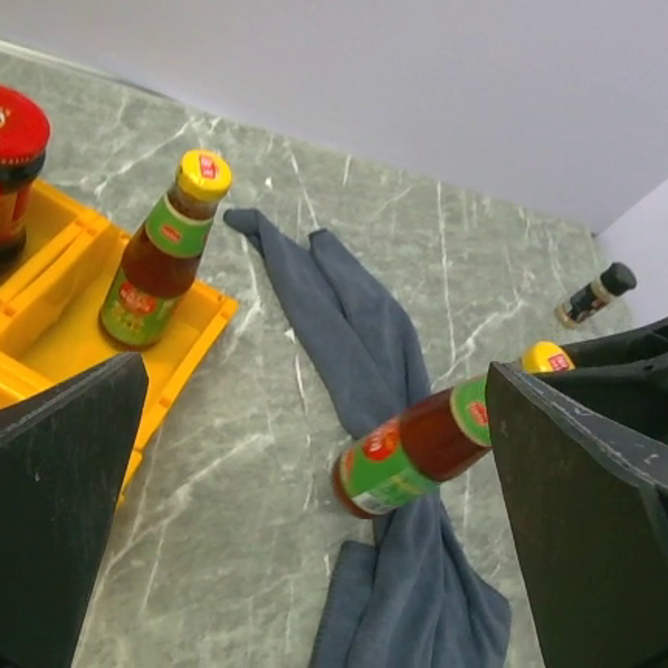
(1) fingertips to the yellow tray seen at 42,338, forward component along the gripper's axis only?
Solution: About 18.2 cm
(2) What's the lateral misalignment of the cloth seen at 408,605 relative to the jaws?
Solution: 5.8 cm right
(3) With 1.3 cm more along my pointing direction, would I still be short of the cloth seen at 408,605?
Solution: Yes
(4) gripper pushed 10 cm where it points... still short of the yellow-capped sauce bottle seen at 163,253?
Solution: Yes
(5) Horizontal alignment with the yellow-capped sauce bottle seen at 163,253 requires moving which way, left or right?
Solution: Left
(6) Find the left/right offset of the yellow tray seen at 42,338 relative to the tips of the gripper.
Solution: 21.9 cm left
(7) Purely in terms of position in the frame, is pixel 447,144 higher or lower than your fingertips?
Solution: Higher
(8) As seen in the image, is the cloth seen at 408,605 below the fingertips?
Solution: Yes
